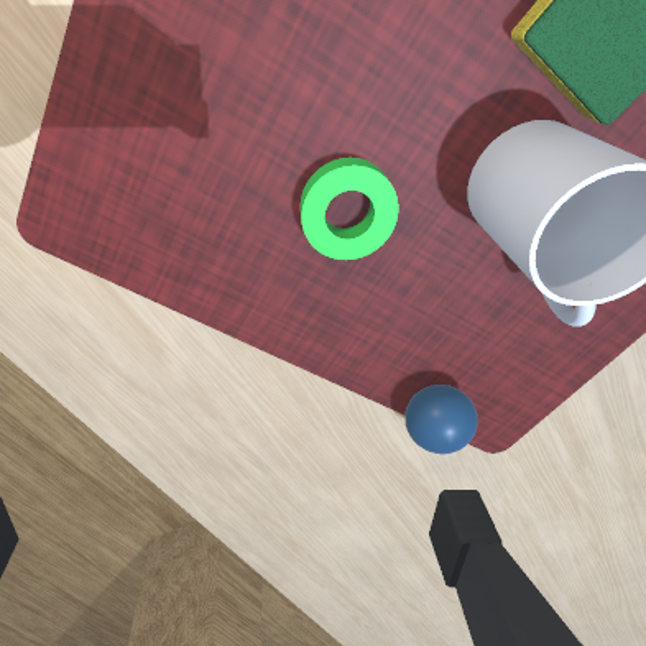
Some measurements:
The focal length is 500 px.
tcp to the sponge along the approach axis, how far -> 9.0 in
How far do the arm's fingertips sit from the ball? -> 11.9 in
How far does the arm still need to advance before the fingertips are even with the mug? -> 8.6 in
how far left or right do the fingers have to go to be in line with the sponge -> right: 7.8 in
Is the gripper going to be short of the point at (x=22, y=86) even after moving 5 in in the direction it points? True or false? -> true
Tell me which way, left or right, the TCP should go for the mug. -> right
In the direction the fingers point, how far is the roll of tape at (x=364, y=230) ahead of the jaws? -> 9.6 in
